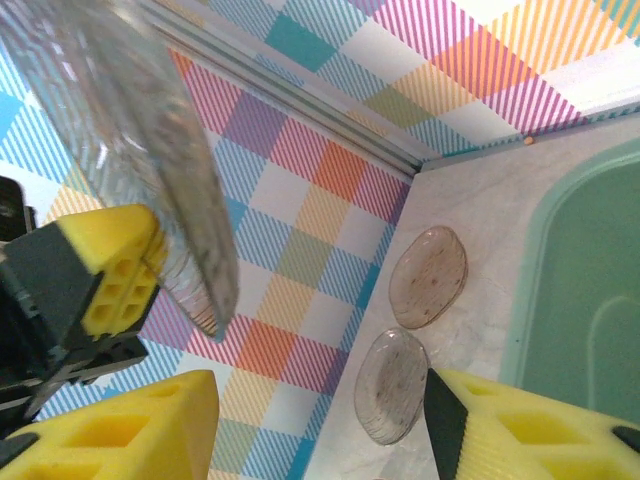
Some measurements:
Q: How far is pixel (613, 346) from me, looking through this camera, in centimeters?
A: 20.2 centimeters.
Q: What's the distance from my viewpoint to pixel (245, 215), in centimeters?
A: 66.9 centimeters.
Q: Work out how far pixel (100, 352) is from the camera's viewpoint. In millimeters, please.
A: 196 millimeters.
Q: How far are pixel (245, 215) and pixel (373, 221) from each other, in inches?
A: 9.8 inches.
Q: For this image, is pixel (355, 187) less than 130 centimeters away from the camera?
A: Yes.
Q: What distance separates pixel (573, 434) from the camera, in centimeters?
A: 6.3 centimeters.
